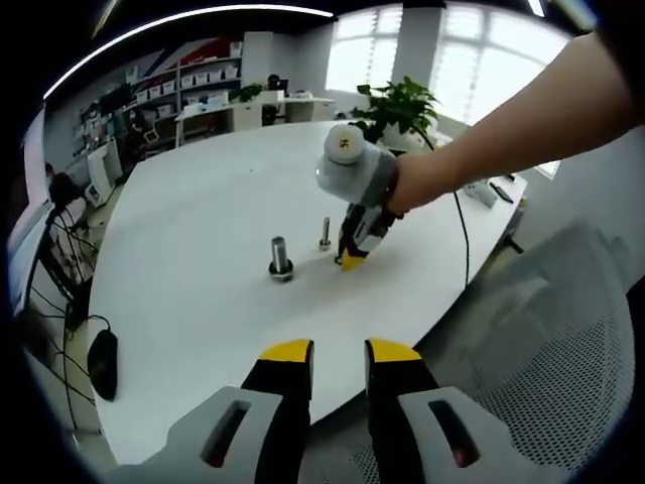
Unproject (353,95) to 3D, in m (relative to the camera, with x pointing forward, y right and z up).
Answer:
(3.027, 0.302, 2.623)

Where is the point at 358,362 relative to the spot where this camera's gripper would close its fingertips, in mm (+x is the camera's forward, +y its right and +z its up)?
(102, 29, -87)

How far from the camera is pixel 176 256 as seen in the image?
0.306 m

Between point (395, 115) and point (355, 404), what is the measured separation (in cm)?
95.2

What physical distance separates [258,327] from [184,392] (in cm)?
13.7

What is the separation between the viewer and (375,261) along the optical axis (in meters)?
0.351

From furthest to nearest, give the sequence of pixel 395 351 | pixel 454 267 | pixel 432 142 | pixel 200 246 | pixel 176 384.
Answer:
pixel 432 142 > pixel 454 267 > pixel 200 246 > pixel 176 384 > pixel 395 351

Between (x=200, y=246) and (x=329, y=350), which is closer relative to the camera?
(x=329, y=350)

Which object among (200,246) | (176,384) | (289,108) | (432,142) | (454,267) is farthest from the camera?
(289,108)

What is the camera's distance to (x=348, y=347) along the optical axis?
24.0 cm

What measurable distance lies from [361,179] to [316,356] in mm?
202

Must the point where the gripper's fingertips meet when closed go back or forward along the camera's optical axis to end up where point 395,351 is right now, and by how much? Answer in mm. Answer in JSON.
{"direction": "back", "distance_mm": 32}

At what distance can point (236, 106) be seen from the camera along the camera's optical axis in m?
2.104

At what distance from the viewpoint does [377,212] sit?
0.788 feet

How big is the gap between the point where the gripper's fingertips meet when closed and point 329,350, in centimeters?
13.3

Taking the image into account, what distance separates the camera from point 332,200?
1.563 feet

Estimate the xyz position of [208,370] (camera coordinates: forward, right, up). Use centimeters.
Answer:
(18.9, -15.2, -14.7)

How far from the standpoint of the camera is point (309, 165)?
2.018 ft

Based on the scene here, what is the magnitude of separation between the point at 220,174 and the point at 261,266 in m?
0.401

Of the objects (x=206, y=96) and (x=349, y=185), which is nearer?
(x=349, y=185)

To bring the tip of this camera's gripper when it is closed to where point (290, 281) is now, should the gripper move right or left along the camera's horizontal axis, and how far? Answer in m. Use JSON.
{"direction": "left", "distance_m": 0.063}

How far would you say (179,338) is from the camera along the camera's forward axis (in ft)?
0.683

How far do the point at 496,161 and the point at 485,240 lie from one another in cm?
35.9

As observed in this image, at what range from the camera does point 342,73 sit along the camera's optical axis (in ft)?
9.669

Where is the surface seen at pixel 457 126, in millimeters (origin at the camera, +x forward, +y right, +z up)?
(1907, 1412, 1398)

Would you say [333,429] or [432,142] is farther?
[432,142]

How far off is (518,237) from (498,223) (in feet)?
6.403
